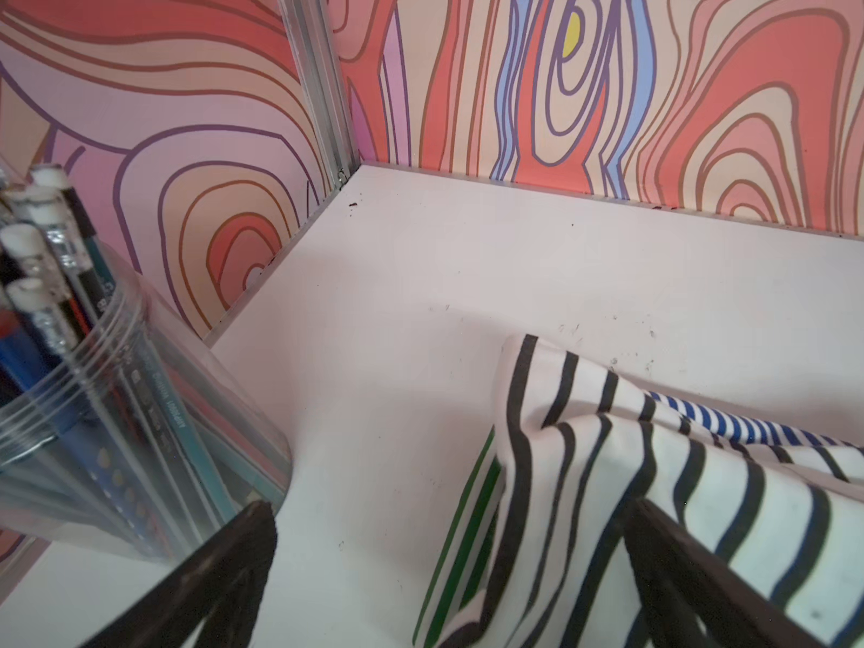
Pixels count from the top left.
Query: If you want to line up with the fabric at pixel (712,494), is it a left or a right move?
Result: Right.
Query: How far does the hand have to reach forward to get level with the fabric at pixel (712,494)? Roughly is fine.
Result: About 2 centimetres.
